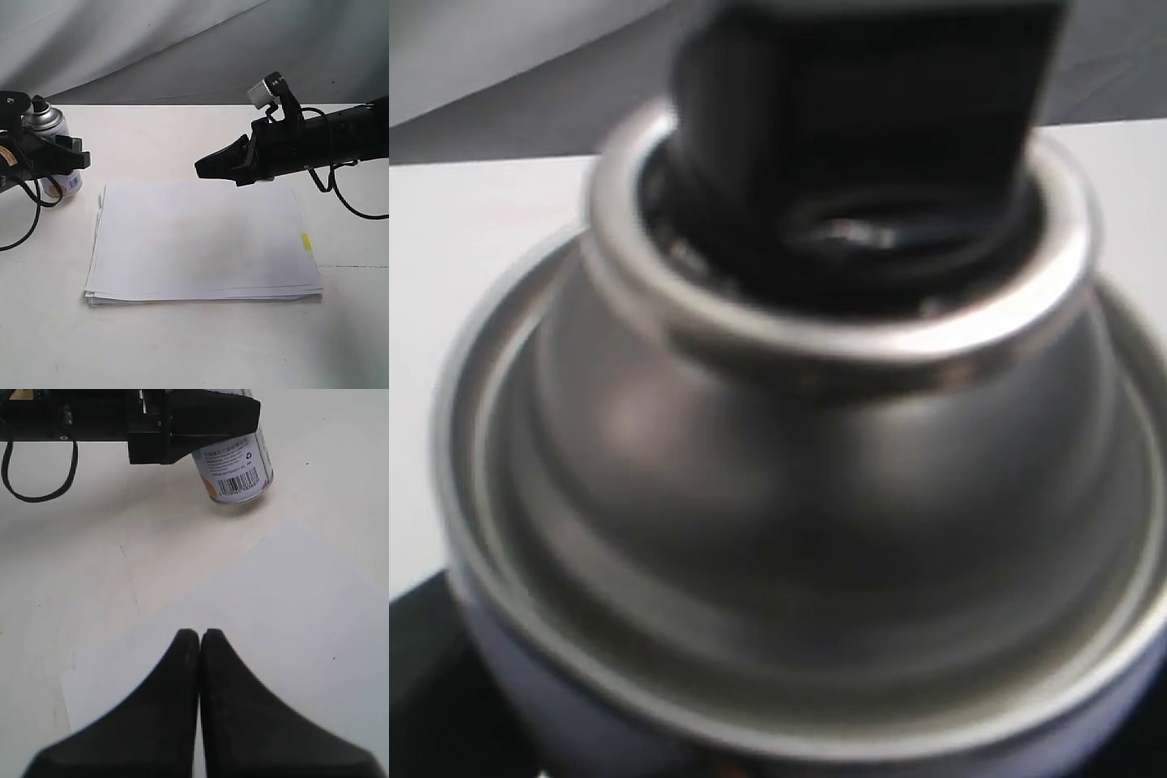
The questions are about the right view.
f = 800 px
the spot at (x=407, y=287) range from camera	31 centimeters
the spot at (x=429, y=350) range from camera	29 centimeters
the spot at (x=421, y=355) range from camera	28 centimeters
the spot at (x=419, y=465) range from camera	25 centimeters
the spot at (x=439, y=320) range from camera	30 centimeters
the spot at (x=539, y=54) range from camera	58 centimeters
